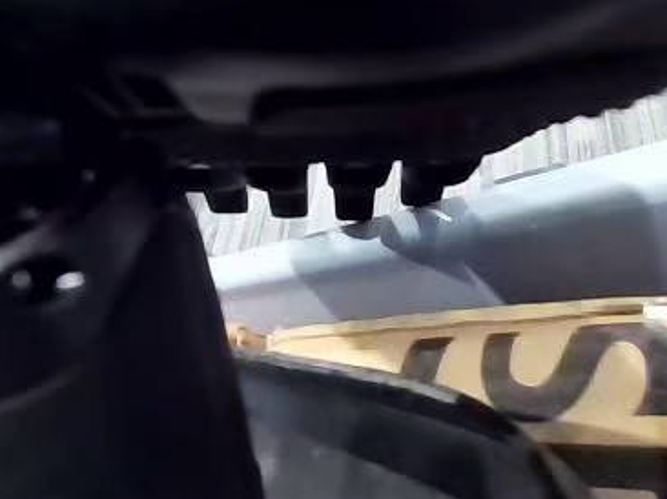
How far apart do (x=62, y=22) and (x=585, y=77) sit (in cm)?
5.2

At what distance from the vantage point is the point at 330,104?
59 millimetres

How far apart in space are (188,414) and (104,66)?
0.039 metres

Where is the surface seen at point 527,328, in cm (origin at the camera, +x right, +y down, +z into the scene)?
(4.1, 1.7, 12.2)

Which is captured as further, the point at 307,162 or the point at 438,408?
the point at 438,408

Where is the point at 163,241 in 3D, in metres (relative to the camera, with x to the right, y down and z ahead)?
(-0.020, -0.001, 0.062)

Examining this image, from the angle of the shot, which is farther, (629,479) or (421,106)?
(629,479)

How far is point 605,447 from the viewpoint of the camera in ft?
0.371

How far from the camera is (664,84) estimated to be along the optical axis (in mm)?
65

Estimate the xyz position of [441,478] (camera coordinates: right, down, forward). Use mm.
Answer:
(21, 45, 110)

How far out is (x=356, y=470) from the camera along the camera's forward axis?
0.115 metres

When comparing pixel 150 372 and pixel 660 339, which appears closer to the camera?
pixel 150 372

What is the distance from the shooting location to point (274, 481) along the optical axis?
12.3cm

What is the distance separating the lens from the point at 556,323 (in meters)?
0.119

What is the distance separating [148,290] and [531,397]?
0.292 ft

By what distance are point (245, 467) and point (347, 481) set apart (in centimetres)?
5.0

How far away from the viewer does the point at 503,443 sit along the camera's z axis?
0.348 ft

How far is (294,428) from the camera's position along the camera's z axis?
124 mm

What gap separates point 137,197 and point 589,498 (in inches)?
3.70

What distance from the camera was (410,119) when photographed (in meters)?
0.063
